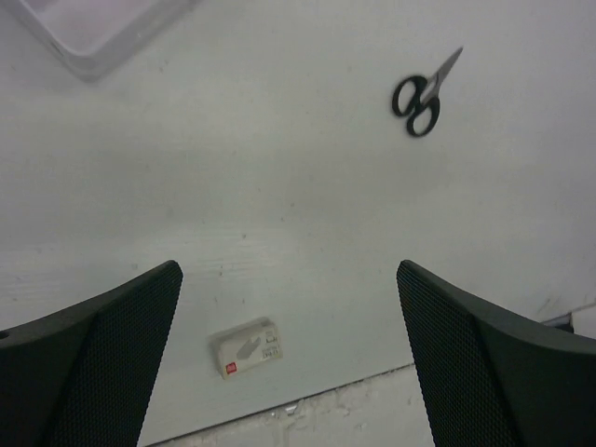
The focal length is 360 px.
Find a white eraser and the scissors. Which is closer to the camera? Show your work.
White eraser: at (251, 345), depth ≈ 30.0 cm
Scissors: at (419, 104), depth ≈ 36.3 cm
Depths: 30.0 < 36.3
Answer: white eraser
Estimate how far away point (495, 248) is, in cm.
45.3
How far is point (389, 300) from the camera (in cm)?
38.2
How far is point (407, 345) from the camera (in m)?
0.403
